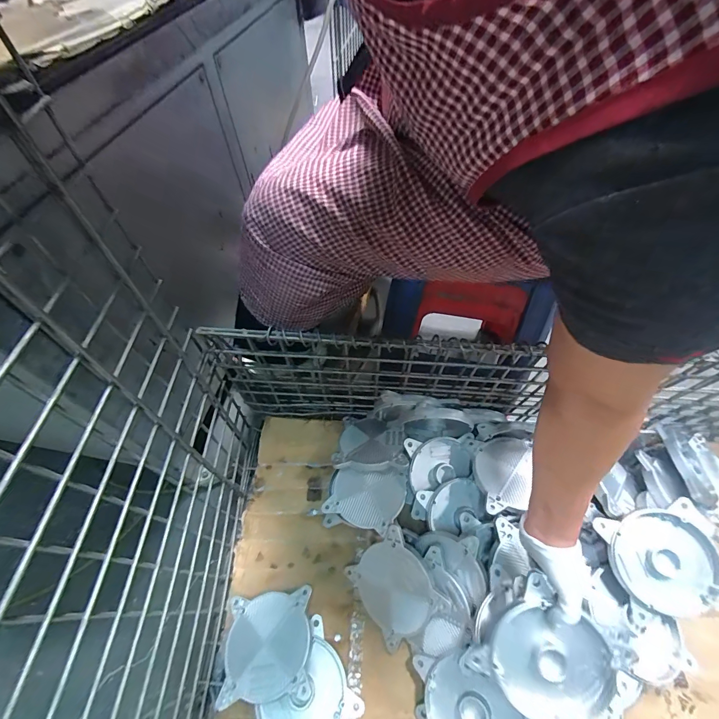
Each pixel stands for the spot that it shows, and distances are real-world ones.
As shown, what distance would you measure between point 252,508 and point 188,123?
74.5cm

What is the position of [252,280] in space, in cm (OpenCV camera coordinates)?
(-16.4, -12.2, 54.8)

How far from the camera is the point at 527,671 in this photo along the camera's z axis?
0.437 meters

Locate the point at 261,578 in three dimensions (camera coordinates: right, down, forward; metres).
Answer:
(-0.175, 0.393, 0.637)

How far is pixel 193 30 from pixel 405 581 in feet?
2.794

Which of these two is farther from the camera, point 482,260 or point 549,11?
point 482,260

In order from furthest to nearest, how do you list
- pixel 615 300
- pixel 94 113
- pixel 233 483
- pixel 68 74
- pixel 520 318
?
1. pixel 233 483
2. pixel 520 318
3. pixel 94 113
4. pixel 68 74
5. pixel 615 300

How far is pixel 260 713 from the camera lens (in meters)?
0.535

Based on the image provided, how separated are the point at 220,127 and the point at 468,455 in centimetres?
85.9

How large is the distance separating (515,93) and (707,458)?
2.935 ft

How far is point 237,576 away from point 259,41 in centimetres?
119.8

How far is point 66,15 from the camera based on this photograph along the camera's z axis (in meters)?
0.335

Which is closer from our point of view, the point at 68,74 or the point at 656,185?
the point at 656,185

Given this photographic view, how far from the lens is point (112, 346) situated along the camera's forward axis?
0.366 metres

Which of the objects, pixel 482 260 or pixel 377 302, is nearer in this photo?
pixel 482 260

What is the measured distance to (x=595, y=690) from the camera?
1.392 feet

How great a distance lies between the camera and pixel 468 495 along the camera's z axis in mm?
671

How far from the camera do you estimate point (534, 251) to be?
0.375m

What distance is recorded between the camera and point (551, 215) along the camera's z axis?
0.181 metres

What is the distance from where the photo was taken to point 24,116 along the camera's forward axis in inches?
10.54

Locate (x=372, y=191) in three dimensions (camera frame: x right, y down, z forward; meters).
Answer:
(0.014, -0.188, 0.399)

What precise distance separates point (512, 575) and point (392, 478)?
243 millimetres

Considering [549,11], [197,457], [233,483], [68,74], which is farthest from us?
[233,483]
